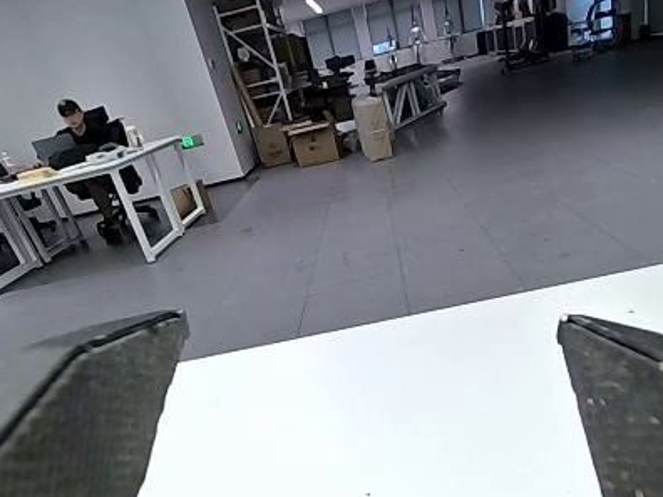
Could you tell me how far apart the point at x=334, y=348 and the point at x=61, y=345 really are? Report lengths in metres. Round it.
0.44 metres
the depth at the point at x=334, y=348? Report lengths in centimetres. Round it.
51 centimetres
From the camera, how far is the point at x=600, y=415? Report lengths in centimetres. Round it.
8 centimetres
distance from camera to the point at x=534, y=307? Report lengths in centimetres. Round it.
48 centimetres
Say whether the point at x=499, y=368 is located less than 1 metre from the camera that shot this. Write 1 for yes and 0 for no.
1
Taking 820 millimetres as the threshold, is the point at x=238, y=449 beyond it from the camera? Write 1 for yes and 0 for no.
0
